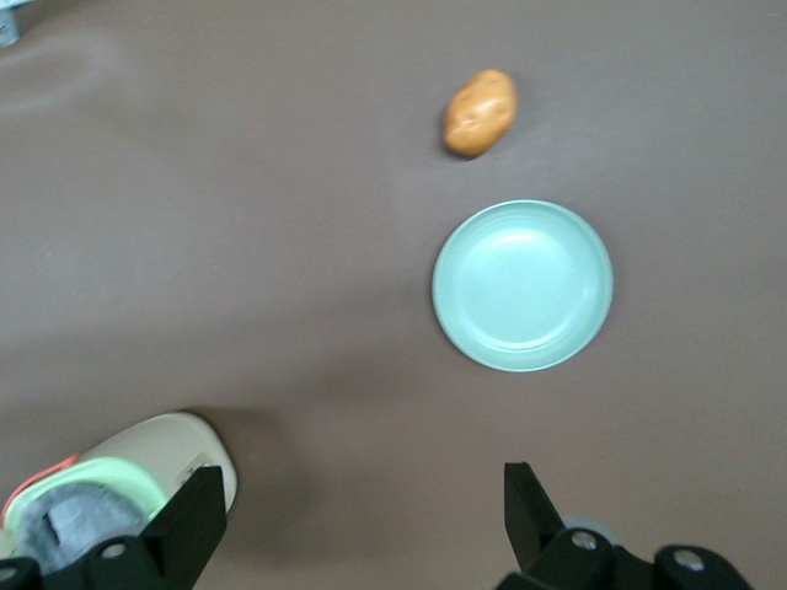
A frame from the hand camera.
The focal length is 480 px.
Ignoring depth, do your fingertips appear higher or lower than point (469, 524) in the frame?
Higher.
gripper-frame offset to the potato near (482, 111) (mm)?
95 millimetres right, 201 millimetres up, 367 millimetres forward.
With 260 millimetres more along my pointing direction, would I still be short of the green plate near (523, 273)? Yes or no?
Yes.
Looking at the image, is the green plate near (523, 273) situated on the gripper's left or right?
Right.
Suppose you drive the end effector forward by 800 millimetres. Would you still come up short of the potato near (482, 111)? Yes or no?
No.
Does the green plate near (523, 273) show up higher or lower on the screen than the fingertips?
Higher.
